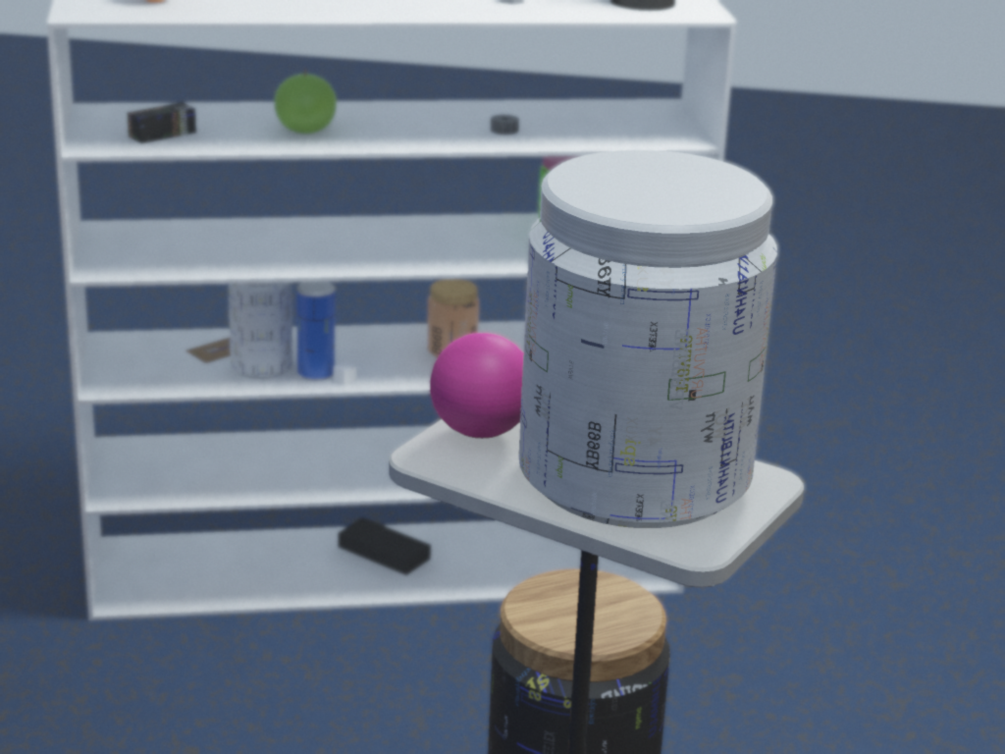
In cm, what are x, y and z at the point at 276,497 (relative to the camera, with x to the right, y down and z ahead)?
(-32.0, 17.0, 263.6)

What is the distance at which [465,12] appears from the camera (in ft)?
7.879

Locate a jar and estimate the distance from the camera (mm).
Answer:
(646,336), 613 mm

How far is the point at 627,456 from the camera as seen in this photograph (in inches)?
24.90

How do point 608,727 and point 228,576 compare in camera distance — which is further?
point 228,576

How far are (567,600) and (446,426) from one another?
0.195 m

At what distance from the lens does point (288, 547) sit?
9.333ft

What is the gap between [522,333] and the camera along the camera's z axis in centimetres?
275.6

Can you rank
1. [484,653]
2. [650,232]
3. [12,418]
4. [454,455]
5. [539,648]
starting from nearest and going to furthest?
1. [650,232]
2. [454,455]
3. [539,648]
4. [484,653]
5. [12,418]

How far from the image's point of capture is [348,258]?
2.540 meters

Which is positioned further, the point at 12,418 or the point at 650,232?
the point at 12,418

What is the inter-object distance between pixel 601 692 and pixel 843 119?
423.3 cm

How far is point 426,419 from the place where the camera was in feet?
10.695

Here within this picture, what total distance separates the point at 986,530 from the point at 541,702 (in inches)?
89.11

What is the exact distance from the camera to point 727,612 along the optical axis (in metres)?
2.738

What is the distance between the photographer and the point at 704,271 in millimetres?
609

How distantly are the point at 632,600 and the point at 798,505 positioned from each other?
21.7 cm

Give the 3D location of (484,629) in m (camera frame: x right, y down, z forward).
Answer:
(-0.026, 0.362, 2.672)
